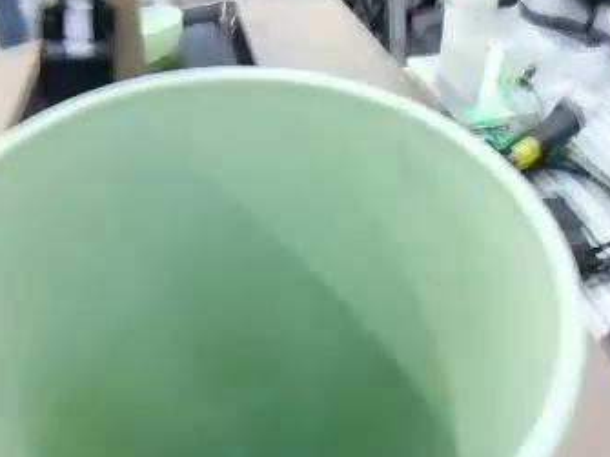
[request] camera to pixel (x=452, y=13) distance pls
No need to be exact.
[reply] Approx. 927 millimeters.
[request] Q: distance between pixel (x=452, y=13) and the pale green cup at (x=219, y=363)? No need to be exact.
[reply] Approx. 888 millimeters.
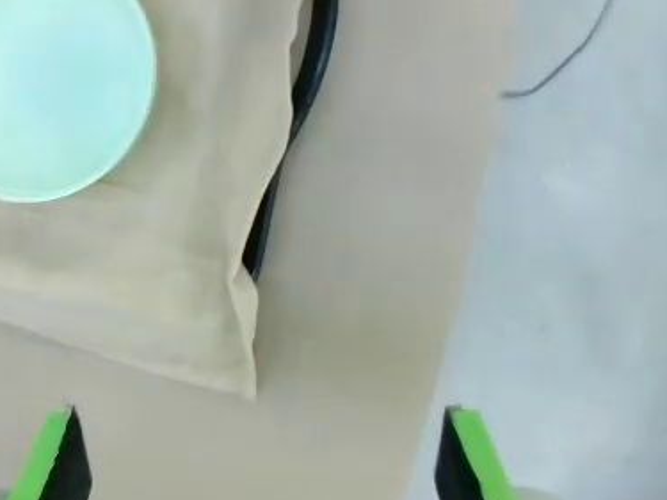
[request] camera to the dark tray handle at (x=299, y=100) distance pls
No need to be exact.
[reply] Approx. 285 millimeters.
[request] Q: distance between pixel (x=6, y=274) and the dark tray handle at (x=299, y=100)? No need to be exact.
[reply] Approx. 174 millimeters.
